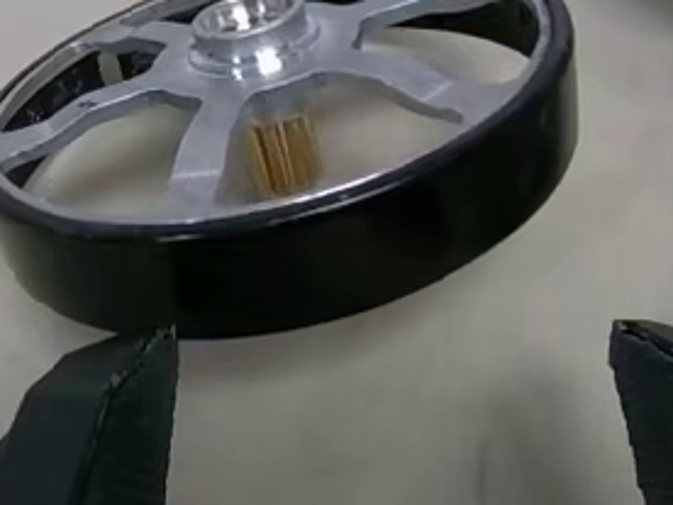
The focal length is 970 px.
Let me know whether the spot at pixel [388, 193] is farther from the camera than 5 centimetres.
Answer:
yes
